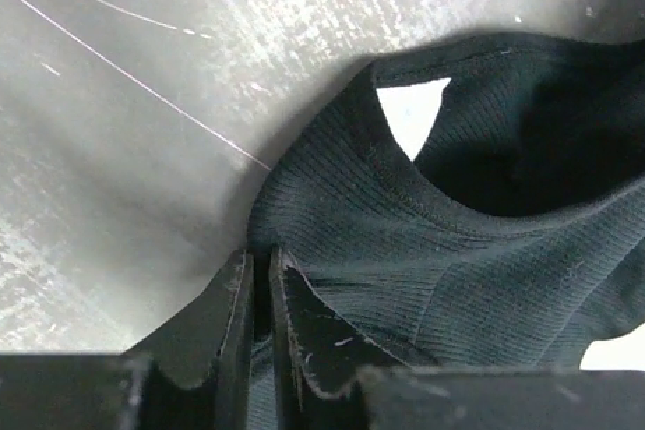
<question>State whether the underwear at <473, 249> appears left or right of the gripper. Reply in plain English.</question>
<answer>To bring the tool in line with the underwear at <473, 249>, nudge it right.</answer>
